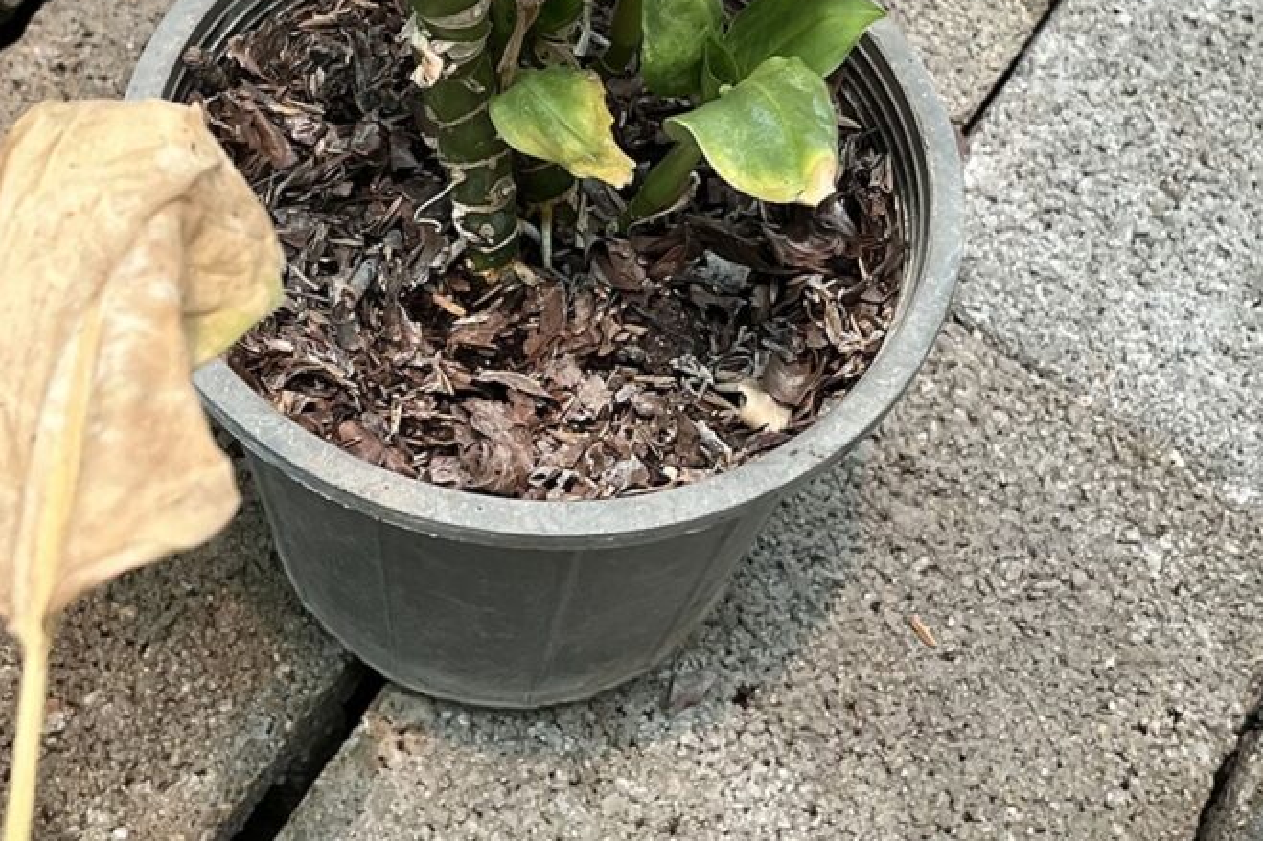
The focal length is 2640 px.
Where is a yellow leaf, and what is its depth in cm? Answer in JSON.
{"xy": [96, 353], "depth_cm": 45.1}
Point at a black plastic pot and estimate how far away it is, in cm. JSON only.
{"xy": [552, 556], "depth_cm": 62.9}
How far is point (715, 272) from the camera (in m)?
0.664
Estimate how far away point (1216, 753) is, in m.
0.737
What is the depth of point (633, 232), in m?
0.663
